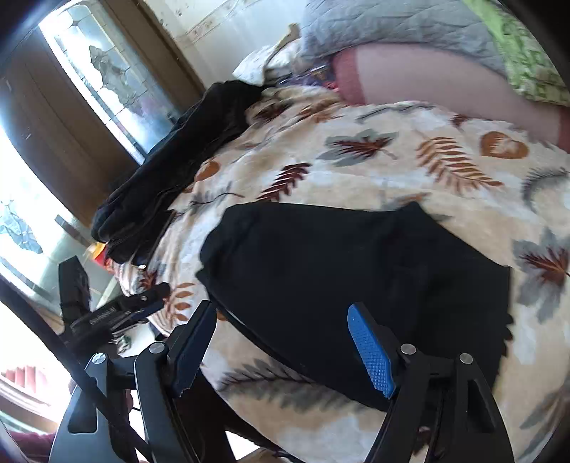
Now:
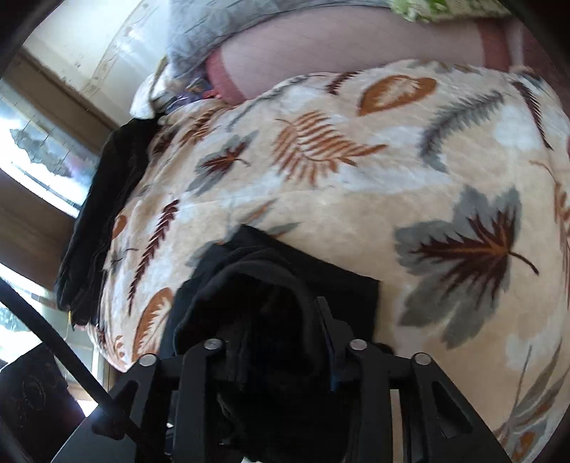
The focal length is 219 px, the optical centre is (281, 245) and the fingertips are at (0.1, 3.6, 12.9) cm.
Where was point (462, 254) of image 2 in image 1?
[545, 267]
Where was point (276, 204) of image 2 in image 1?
[430, 197]
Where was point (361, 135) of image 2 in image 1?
[486, 170]
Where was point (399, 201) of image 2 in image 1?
[513, 223]
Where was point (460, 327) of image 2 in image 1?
[544, 311]
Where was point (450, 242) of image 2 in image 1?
[539, 258]
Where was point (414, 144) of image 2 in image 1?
[518, 189]
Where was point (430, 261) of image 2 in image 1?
[530, 266]
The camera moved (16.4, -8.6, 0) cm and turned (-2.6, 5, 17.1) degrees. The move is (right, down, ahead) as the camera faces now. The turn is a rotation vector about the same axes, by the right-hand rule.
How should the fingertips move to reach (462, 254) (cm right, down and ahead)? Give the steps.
In image 1: (545, 267)
Lens distortion: too large to triangulate
Depth by eye ≈ 14.3 cm
Right of the camera ≈ 15.8 cm
Down from the camera ≈ 0.8 cm
From the fingertips = (right, down, depth) - fingertips = (15.8, 0.8, 14.3) - (0.1, 3.6, 12.9) = (15.7, -2.8, 1.4) cm
Would the fingertips close on that exact spot? no
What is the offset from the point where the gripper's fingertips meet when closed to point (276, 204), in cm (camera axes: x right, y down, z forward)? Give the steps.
In image 1: (430, 197)
Lens distortion: too large to triangulate
Depth by eye ≈ 26.4 cm
Right of the camera = (x - centre x) × depth / focal length = (276 - 281) × 26.4 / 219 = -0.6 cm
Down from the camera = (y - centre y) × depth / focal length = (204 - 245) × 26.4 / 219 = -4.9 cm
From the fingertips = (right, down, depth) - fingertips = (-0.6, -4.9, 26.4) - (0.1, 3.6, 12.9) = (-0.7, -8.5, 13.5) cm
Would the fingertips close on that exact spot? no
